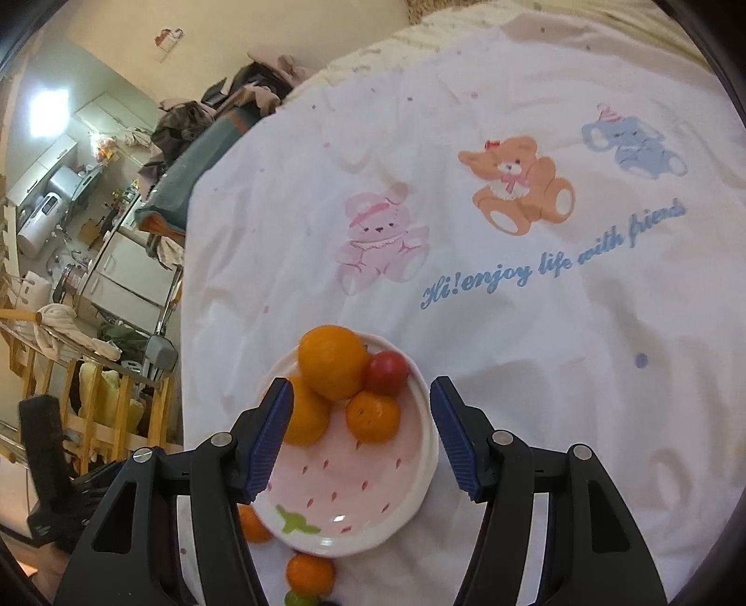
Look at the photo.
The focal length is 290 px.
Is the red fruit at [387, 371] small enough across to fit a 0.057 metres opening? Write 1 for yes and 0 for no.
1
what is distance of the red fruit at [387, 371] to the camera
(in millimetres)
Estimated at 200 millimetres.
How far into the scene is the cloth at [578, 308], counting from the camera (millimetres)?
About 162 millimetres.
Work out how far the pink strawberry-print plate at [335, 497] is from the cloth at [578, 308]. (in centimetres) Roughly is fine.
Around 24 centimetres, point to point.
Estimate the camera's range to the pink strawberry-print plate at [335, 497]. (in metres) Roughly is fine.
About 0.21 metres from the camera.
